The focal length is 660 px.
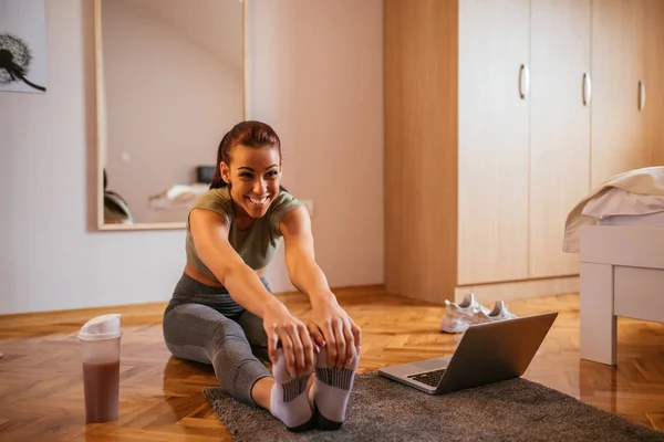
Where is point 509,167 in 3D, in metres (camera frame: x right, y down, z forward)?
(0.91, -0.28, 3.38)

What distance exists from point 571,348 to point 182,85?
206 cm

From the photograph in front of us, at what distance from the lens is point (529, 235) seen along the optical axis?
11.3 feet

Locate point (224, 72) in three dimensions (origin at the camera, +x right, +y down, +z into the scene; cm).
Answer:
(-52, -72, 320)

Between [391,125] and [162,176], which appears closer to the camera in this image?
[162,176]

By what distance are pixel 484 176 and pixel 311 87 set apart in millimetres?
1006

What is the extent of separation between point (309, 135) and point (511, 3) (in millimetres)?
1228

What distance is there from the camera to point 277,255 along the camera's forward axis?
132 inches

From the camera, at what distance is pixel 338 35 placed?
3523mm

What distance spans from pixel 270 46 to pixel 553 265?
190cm

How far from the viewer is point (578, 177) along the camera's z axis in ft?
11.8

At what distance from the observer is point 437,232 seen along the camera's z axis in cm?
335

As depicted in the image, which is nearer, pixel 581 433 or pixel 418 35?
pixel 581 433

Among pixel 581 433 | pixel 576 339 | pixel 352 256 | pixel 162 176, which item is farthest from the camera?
pixel 352 256

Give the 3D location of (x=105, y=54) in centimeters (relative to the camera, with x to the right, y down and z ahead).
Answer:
(-102, -75, 295)

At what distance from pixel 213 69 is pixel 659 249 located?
2143 mm

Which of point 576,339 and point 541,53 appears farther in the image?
point 541,53

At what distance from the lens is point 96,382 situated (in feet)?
5.04

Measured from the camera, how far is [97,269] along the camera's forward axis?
2969mm

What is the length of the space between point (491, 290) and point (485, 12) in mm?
1395

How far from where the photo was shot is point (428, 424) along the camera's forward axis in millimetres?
1480

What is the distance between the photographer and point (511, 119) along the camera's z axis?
11.1ft

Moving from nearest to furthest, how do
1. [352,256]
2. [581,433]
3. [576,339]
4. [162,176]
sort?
[581,433]
[576,339]
[162,176]
[352,256]
